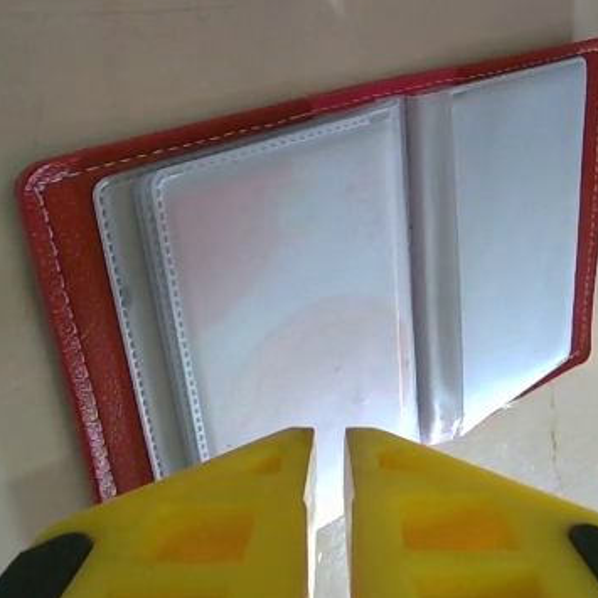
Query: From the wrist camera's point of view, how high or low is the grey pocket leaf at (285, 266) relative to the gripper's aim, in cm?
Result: Up 0.7 cm.
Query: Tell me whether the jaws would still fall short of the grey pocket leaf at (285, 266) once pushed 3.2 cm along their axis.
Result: Yes.
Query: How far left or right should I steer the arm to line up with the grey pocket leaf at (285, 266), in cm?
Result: Left 0.8 cm.
